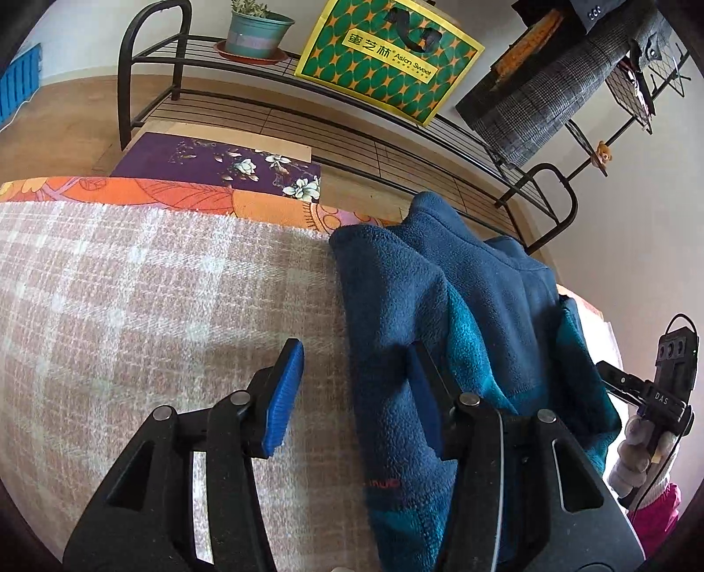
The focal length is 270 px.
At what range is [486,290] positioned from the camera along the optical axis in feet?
0.579

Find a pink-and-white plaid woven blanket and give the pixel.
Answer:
(131, 308)

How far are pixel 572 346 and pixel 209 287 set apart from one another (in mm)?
272

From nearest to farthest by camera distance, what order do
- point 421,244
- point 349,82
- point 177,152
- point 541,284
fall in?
point 421,244 < point 541,284 < point 177,152 < point 349,82

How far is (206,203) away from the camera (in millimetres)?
153

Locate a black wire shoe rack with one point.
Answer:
[307, 119]

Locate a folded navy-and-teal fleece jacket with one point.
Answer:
(474, 308)

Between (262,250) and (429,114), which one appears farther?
(429,114)

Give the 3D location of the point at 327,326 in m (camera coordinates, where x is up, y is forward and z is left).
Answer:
(-0.026, 0.145, 0.013)

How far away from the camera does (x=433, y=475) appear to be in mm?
101

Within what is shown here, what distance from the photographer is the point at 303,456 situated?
4.19 inches

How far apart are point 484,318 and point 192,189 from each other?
21.7 centimetres

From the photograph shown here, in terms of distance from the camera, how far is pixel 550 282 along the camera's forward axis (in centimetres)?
23.7

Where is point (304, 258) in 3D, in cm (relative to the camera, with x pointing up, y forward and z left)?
(1.3, 16.1, 2.8)

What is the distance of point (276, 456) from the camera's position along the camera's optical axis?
0.102 meters

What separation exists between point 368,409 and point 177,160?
0.397m

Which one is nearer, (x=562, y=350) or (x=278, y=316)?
(x=278, y=316)

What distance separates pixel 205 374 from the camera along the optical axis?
10.8 centimetres

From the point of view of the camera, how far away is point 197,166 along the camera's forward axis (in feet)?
1.042

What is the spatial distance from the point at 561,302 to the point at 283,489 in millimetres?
289

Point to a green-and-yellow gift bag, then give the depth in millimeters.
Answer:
(386, 57), 419 millimeters
